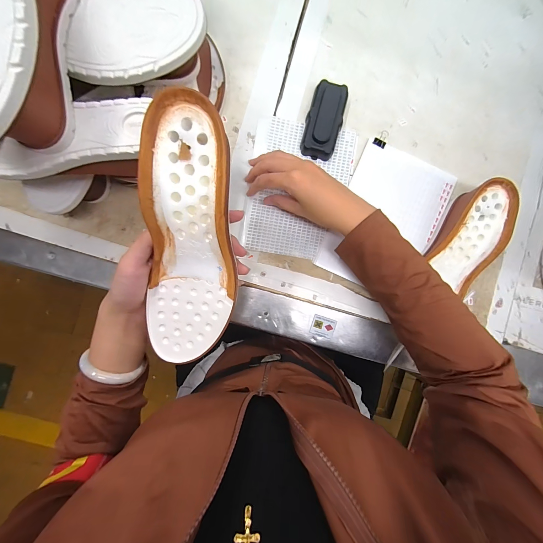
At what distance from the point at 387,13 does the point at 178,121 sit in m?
0.43

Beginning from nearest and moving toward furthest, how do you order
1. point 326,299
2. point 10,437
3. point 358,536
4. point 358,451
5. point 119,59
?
point 358,536 → point 358,451 → point 119,59 → point 326,299 → point 10,437

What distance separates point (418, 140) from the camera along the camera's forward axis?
1.281 feet

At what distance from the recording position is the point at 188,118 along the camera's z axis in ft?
0.63

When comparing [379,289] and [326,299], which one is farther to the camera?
[326,299]

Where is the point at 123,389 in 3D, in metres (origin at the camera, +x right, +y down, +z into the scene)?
(-0.177, 0.141, 0.305)

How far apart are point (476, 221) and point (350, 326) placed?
226mm

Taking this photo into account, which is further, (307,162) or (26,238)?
(26,238)

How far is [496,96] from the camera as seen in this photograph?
1.312ft

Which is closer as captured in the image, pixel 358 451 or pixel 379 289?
pixel 358 451

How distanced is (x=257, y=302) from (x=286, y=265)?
0.253ft

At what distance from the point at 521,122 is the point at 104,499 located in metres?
0.69

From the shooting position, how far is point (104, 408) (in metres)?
0.30

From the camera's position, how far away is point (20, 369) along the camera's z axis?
1.15 m

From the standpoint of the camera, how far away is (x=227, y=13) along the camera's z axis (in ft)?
1.24

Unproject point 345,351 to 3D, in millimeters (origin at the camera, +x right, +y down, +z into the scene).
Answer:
(119, 129, 408)

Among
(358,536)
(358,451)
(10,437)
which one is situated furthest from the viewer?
(10,437)

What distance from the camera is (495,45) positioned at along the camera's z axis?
40.0cm

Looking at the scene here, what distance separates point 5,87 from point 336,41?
1.379 ft

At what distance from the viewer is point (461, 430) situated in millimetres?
237

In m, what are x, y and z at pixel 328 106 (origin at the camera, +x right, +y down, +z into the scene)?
(0.081, -0.235, 0.362)

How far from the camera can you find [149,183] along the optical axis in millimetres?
199

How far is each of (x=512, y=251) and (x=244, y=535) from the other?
1.622ft
